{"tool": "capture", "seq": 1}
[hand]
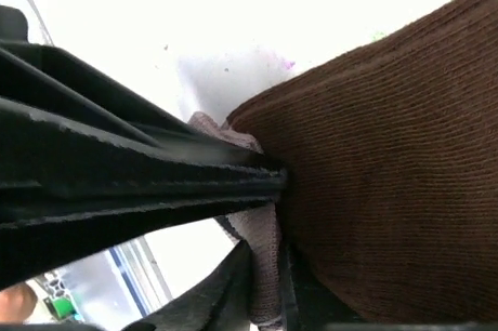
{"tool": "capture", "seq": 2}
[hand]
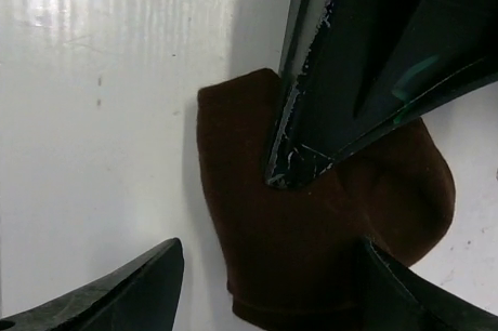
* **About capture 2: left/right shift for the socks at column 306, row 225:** right: 1.4 centimeters
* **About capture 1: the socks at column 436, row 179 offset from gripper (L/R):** right: 3.9 centimeters
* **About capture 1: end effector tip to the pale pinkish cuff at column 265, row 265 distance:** 1.7 centimeters
